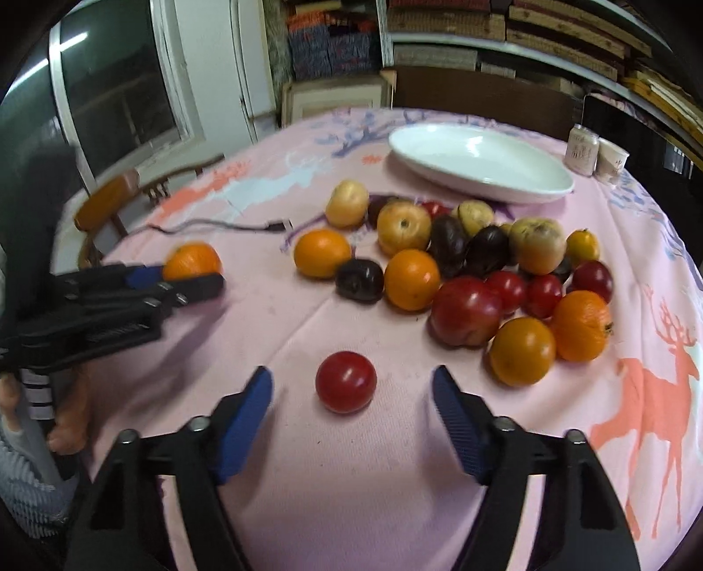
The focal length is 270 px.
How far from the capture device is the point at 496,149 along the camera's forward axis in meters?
0.345

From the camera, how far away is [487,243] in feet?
0.539

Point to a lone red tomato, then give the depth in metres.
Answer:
[346,381], 0.122 metres

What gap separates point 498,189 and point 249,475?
293 mm

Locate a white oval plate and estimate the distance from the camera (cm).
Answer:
[479, 165], 31.3 cm

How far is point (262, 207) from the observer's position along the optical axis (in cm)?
28.4

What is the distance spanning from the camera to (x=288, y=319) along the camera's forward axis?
179 mm

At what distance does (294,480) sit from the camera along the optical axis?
11.0 cm

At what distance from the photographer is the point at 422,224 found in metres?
0.189

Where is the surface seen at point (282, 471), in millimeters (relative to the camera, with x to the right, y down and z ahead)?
(-36, 87, 113)

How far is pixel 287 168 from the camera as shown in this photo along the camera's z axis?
0.348m

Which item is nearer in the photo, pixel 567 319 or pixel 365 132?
pixel 567 319

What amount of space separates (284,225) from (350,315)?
0.122m

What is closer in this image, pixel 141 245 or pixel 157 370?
pixel 157 370

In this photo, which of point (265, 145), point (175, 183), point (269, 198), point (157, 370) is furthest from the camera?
point (175, 183)

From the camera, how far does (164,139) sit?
89.0cm

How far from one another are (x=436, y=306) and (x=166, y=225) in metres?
0.339

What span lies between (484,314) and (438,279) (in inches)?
1.53

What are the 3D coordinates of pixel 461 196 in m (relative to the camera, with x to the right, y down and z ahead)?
(0.118, -0.113, 0.265)

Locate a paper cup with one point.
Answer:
[611, 161]
